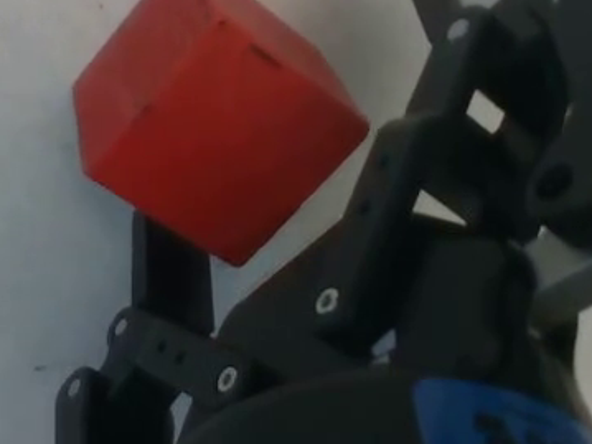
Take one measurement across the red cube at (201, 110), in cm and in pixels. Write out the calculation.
Real span ≈ 6.5 cm
Edges: (111, 38), (306, 195)
Apparent span = √((306 − 111)² + (195 − 38)²) = 250 px
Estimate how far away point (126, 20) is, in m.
0.260
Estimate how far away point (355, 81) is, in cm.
28.0
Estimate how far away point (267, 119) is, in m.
0.229
